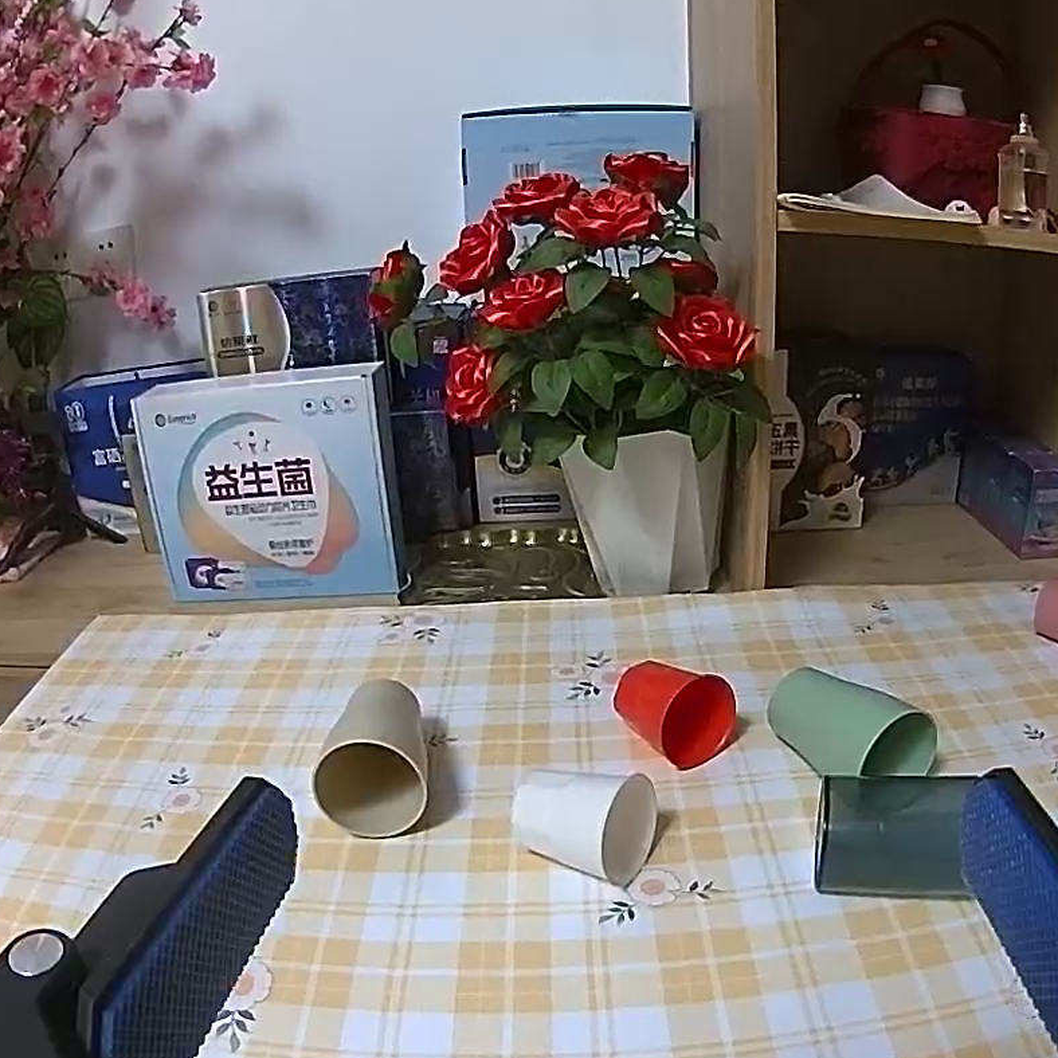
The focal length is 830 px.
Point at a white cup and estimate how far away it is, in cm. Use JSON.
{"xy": [587, 822], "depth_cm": 42.2}
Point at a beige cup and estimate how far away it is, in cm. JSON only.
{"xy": [371, 774], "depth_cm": 50.2}
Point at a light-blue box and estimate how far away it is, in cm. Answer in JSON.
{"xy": [274, 482], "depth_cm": 79.4}
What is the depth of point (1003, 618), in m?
0.723
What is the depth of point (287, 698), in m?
0.620
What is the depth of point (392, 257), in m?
0.723
